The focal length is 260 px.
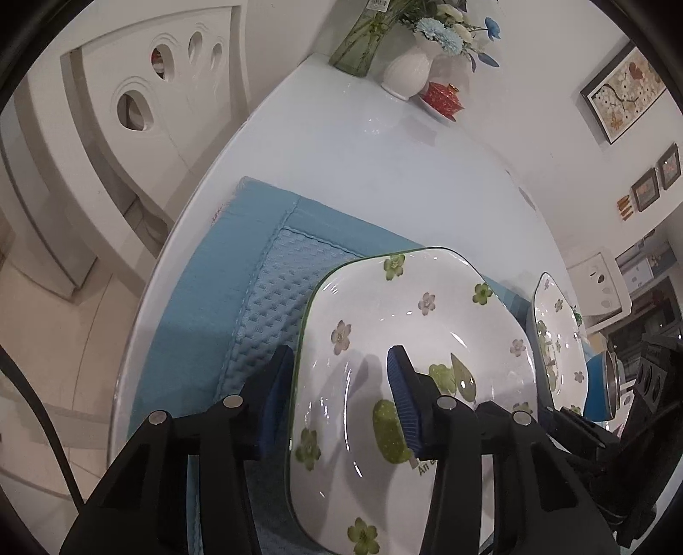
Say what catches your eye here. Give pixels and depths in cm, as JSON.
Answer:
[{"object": "mat", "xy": [256, 299], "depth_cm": 12.2}]

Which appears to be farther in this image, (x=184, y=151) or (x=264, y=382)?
(x=184, y=151)

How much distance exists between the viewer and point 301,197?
0.166m

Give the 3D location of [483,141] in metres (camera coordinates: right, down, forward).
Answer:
(0.425, -0.424, 0.599)

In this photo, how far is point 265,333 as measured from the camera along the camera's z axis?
11.6 cm

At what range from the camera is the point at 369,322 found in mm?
136

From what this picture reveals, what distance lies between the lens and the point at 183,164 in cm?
21.2

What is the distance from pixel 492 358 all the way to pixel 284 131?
26.2 cm

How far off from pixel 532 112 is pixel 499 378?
0.777 metres

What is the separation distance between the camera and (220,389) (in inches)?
3.78

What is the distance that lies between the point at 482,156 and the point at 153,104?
0.656 metres

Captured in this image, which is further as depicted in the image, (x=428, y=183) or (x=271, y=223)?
(x=428, y=183)

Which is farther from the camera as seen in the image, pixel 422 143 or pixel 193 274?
pixel 422 143

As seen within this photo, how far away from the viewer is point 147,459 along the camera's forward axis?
0.045 metres

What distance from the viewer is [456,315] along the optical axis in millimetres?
161

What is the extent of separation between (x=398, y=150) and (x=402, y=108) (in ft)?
0.721

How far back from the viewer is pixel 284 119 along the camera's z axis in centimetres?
22.8

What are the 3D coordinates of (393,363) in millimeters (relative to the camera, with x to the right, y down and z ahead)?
(23, 32, 104)
